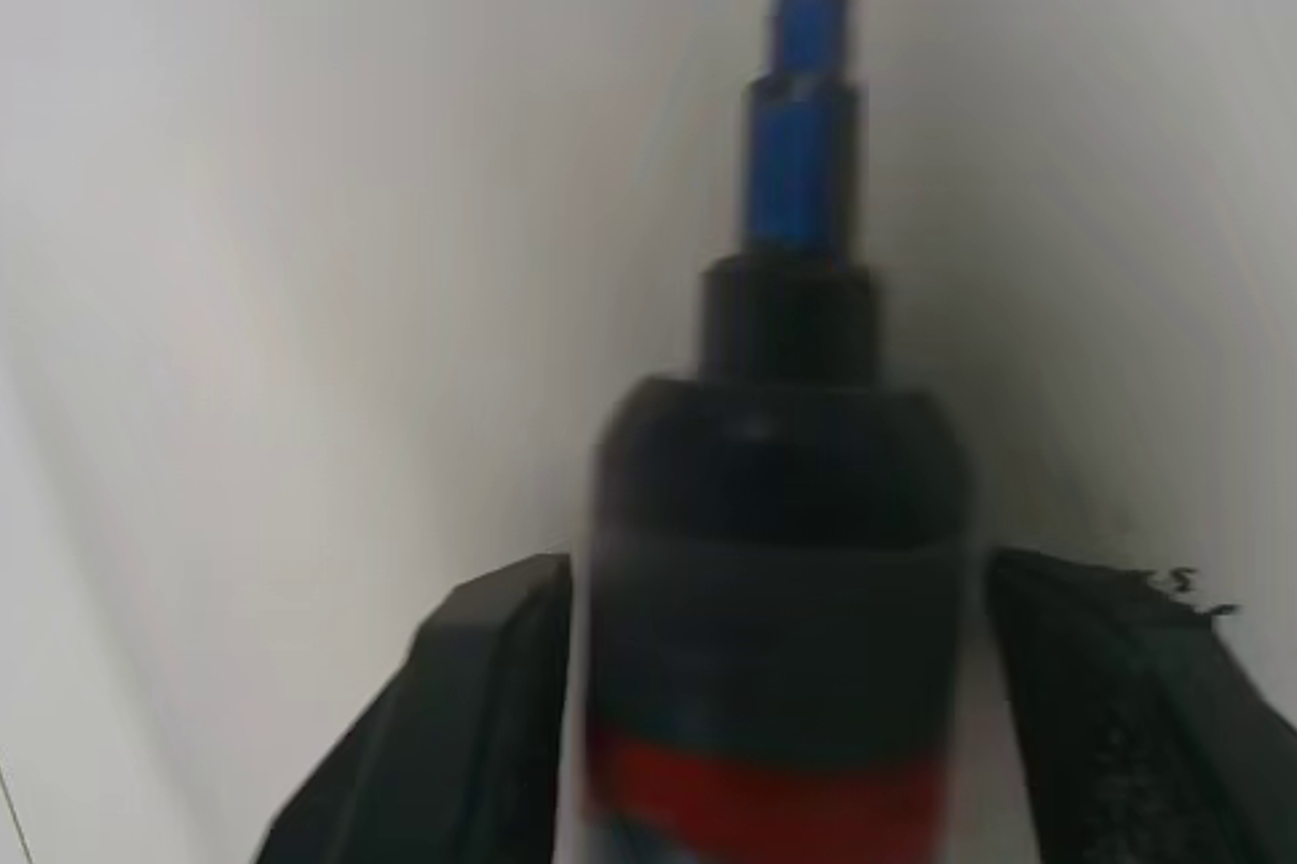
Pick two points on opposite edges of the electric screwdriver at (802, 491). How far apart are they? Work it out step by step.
Actual span ~ 3.2 cm
Edge pixels: (593, 481), (970, 499)
Span in pixels = sqrt((970 - 593)**2 + (499 - 481)**2) = 377 px
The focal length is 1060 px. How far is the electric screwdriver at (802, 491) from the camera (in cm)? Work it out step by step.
Depth = focal length * actual span / span in pixels = 1060 * 3.2 / 377 = 9.0 cm
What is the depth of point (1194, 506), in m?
0.092
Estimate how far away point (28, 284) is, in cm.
15.0
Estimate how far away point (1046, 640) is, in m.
0.089
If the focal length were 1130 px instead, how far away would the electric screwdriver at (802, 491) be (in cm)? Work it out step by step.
Depth = focal length * actual span / span in pixels = 1130 * 3.2 / 377 = 9.6 cm
